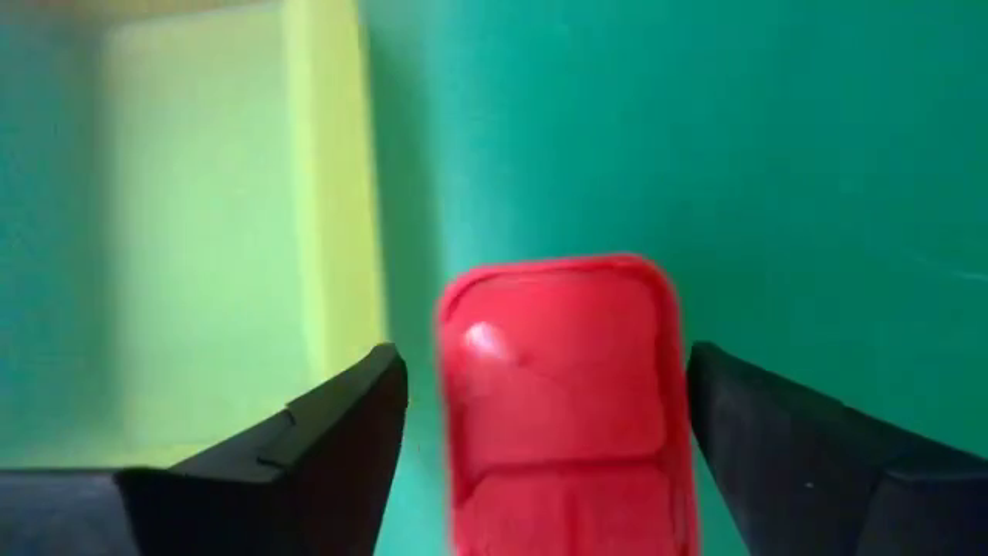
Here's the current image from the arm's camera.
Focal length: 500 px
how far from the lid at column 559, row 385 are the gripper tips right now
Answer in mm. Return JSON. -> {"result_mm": 7}
